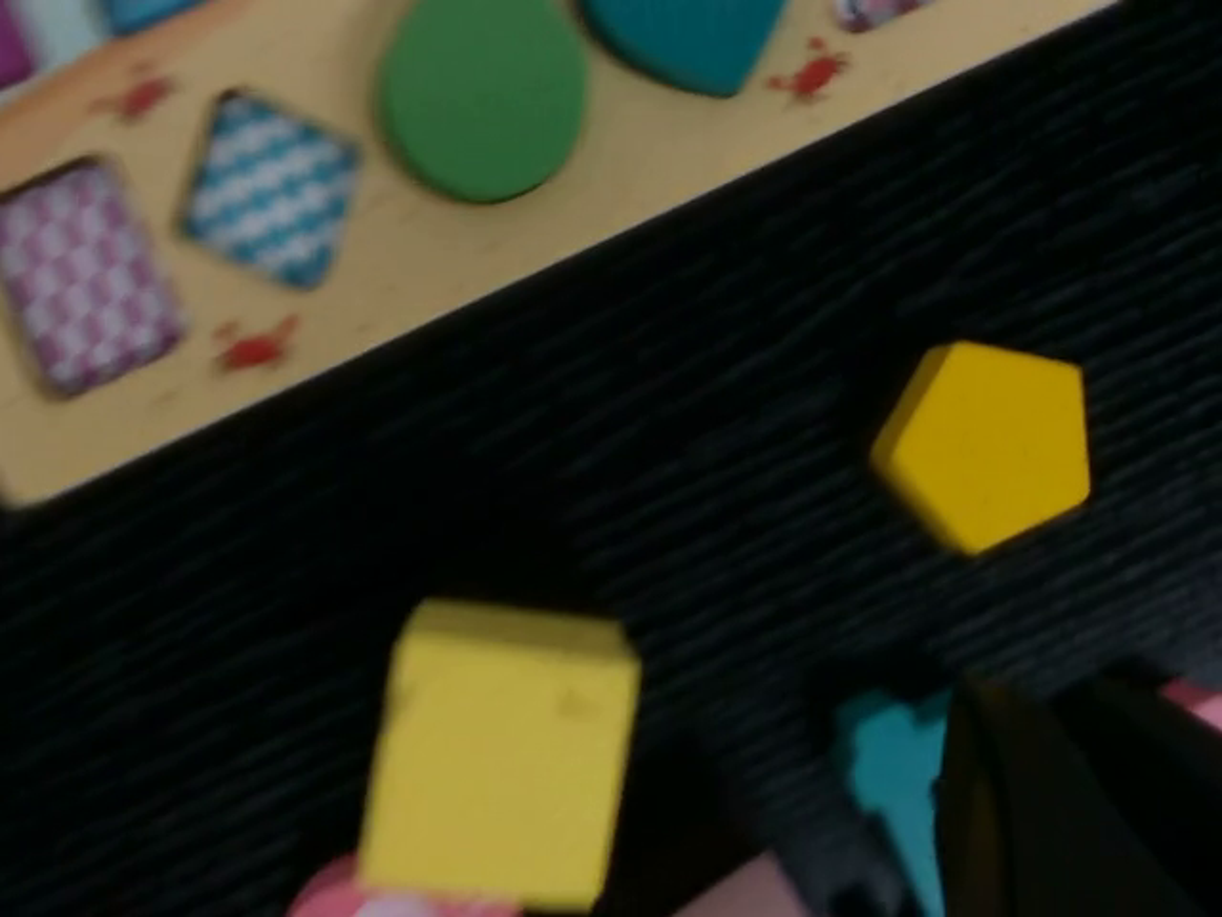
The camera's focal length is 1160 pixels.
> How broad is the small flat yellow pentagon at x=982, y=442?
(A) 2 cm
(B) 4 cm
B
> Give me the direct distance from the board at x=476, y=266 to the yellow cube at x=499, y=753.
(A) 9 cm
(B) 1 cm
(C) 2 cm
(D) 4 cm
A
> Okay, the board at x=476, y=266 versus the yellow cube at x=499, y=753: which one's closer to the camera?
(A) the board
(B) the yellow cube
B
